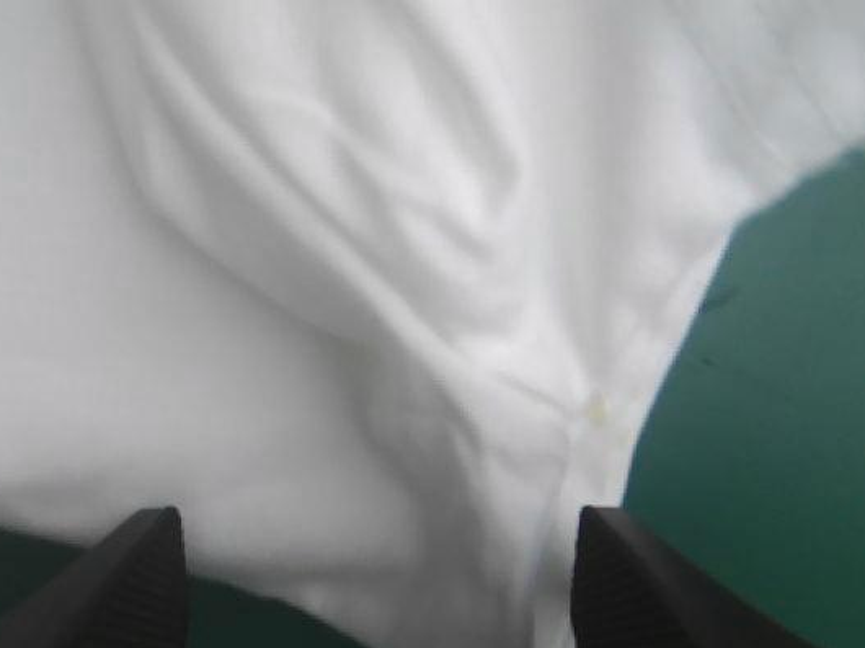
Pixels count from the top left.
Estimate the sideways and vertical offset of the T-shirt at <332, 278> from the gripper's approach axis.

0.007 m left; 0.041 m up.

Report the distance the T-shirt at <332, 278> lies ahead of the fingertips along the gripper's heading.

0.016 m.

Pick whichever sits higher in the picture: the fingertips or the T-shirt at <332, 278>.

The T-shirt at <332, 278>.

